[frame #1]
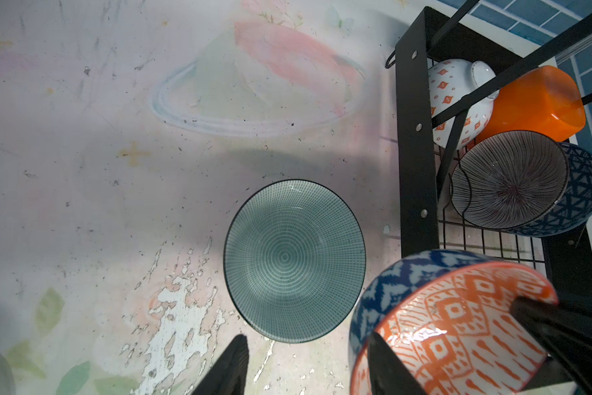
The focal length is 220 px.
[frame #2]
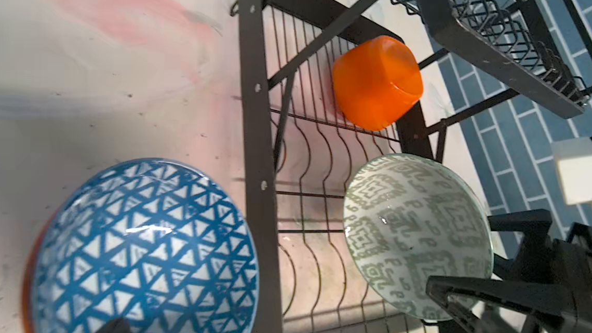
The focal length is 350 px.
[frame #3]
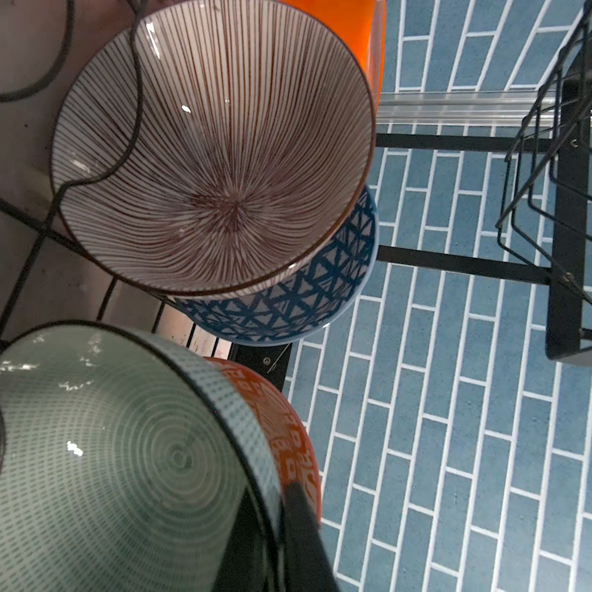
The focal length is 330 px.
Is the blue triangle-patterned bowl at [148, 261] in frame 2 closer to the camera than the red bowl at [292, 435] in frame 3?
no
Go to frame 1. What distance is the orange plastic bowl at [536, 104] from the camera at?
approx. 28.3 cm
